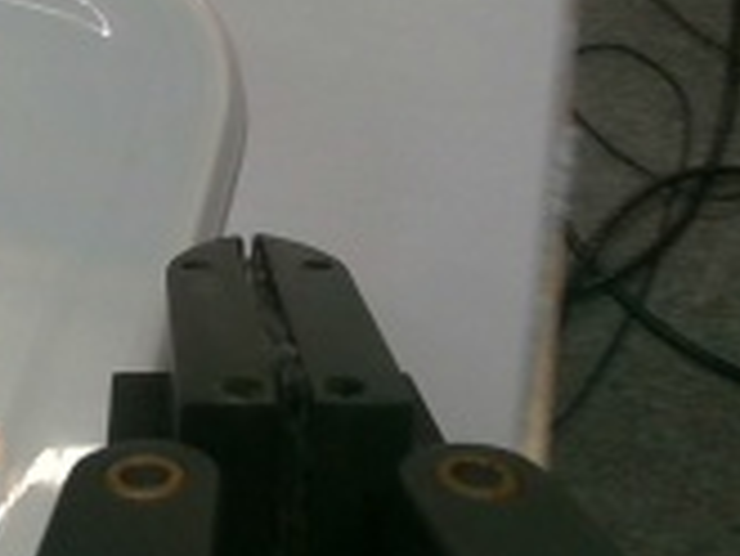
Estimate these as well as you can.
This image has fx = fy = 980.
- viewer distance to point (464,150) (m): 0.200
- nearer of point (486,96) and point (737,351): point (486,96)
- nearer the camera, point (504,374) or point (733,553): point (504,374)
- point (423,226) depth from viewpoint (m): 0.190
